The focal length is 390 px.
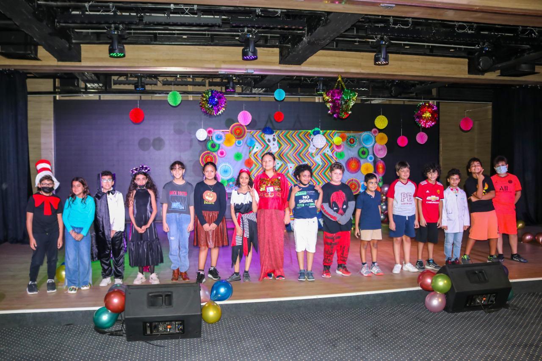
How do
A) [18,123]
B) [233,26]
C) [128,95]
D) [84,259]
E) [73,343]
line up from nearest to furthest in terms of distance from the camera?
1. [73,343]
2. [84,259]
3. [233,26]
4. [18,123]
5. [128,95]

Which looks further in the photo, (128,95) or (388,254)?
(128,95)

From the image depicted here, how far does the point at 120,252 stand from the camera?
4320 mm

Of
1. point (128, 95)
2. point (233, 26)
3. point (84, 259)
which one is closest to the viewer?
point (84, 259)

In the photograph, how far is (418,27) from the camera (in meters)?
5.20

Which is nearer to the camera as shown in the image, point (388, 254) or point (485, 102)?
point (388, 254)

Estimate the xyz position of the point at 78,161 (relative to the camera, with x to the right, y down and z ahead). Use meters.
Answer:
(-4.37, -0.43, 8.97)

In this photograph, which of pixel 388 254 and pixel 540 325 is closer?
pixel 540 325

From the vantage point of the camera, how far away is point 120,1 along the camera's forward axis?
4.23 m

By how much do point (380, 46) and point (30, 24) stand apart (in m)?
4.21

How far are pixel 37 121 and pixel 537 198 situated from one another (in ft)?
37.0

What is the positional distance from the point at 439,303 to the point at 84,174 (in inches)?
314

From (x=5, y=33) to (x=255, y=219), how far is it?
14.0 ft

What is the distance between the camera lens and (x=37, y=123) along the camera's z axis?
356 inches

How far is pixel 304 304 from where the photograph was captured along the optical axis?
3.97 meters

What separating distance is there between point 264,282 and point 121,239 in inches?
65.3

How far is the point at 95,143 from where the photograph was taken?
29.6 ft

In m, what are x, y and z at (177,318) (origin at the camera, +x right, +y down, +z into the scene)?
(-0.77, 1.14, 3.25)

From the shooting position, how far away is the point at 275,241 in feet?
14.9

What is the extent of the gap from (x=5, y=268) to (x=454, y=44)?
24.0 ft

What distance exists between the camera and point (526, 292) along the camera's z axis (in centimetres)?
448

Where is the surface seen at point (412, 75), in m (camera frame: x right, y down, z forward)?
(2.48, -1.84, 6.93)

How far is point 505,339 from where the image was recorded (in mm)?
3311
